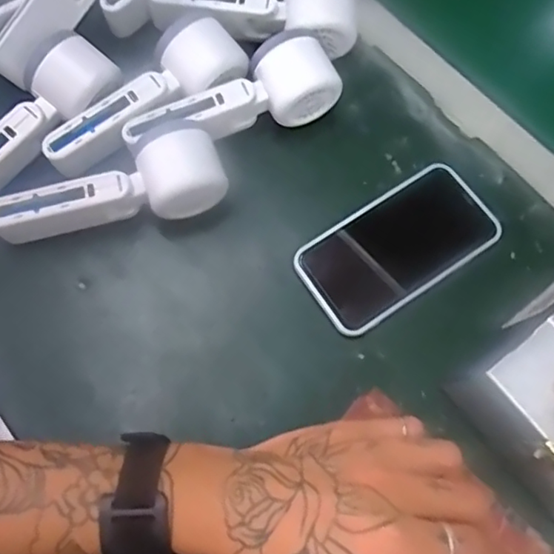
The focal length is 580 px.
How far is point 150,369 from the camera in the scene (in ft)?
1.31

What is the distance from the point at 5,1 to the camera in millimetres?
419

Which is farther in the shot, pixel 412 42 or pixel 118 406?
pixel 412 42

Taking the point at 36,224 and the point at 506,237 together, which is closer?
the point at 36,224

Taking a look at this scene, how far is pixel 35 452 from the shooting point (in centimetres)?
31.8

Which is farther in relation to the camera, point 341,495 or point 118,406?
point 118,406

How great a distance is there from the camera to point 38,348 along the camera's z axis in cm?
39.6

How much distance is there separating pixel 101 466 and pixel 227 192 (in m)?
0.21

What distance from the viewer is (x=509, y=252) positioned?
1.444ft

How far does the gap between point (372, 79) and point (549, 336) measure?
0.805 ft

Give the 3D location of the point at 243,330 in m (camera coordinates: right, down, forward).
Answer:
(-0.024, 0.037, 0.410)

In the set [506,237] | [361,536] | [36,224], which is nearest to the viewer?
[361,536]

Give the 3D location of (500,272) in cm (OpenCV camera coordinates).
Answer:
(16.3, -0.5, 43.8)

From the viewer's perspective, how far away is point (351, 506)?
29.3 centimetres

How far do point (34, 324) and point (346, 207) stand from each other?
0.24m

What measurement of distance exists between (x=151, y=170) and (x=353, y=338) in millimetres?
183

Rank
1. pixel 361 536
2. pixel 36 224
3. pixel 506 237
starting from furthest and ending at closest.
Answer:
pixel 506 237, pixel 36 224, pixel 361 536

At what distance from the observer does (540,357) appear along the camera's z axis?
34.3 centimetres

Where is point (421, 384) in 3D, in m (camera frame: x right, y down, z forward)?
(0.098, 0.073, 0.412)

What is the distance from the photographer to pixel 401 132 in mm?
465

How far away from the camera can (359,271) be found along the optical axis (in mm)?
422

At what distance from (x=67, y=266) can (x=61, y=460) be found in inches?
5.79

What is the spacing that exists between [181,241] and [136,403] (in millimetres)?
119
